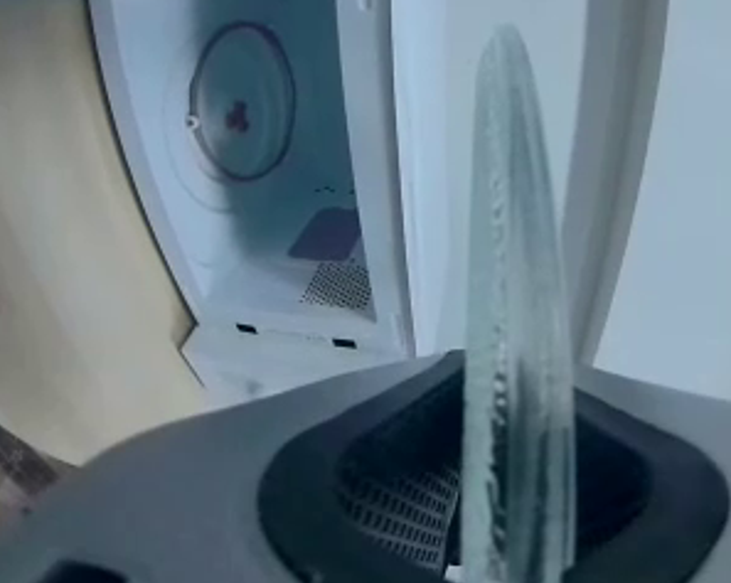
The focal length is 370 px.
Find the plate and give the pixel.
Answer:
[505,264]

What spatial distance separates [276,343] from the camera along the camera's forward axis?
0.38 m

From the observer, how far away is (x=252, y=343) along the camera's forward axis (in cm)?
39.1

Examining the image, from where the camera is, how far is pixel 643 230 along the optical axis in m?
0.79

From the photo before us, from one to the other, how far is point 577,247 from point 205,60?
3.473ft

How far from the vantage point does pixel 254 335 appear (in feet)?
1.30

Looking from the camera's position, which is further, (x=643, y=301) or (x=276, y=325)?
(x=643, y=301)

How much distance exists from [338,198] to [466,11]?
0.63 metres

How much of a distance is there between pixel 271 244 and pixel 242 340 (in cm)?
11.1

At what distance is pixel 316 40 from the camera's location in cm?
40.0

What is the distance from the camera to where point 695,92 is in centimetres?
53.7

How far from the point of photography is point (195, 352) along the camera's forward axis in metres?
0.40

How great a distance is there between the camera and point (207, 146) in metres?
0.35

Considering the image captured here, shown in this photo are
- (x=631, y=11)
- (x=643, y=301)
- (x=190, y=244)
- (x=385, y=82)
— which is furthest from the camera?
(x=643, y=301)

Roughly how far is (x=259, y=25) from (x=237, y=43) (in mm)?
45

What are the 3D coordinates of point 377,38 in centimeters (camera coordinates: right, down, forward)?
(0.0, -13.4, 17.1)

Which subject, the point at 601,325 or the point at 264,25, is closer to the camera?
the point at 264,25

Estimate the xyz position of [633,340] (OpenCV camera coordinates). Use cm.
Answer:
(83.7, 21.3, 102.9)
